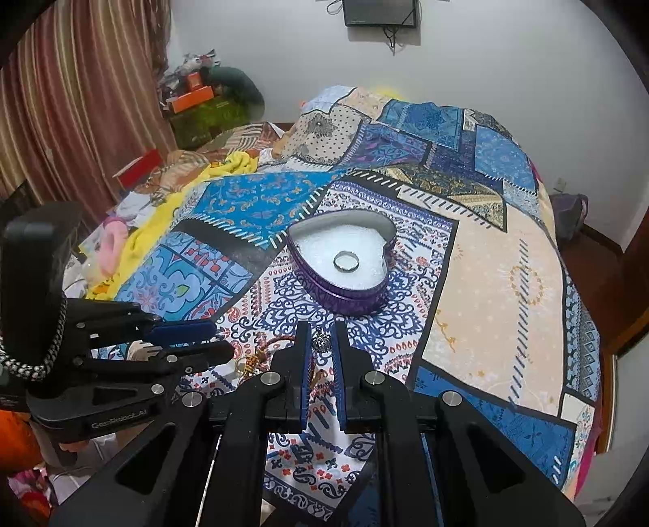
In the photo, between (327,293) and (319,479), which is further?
(327,293)

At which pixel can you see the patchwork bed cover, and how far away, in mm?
(487, 263), 232 mm

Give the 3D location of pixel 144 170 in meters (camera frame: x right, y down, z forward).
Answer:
(-0.879, -0.500, 0.986)

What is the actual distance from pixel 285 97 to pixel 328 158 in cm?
128.1

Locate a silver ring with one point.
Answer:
[345, 261]

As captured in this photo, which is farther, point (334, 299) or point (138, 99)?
point (138, 99)

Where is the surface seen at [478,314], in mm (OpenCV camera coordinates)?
(150, 42, 194)

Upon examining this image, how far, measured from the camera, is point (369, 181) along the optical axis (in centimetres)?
31.4

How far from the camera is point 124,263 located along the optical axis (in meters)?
0.403

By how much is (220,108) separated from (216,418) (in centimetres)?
180.2

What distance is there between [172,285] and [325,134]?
555mm

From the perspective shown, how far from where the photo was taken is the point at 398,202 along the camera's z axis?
0.971ft

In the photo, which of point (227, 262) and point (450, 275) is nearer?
point (450, 275)

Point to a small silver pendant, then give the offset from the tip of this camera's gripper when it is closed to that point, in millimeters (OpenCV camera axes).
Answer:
(323, 343), offset (4, 20, 53)

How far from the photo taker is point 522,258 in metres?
0.231

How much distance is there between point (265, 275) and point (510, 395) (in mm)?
257

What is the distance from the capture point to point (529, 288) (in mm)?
206

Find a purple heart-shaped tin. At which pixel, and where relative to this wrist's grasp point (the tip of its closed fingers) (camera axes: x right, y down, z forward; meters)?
(313,279), offset (-0.004, -0.028, 0.066)

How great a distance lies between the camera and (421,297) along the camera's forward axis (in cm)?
20.2

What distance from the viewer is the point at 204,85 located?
1168 mm

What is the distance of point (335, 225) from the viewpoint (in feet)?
0.801
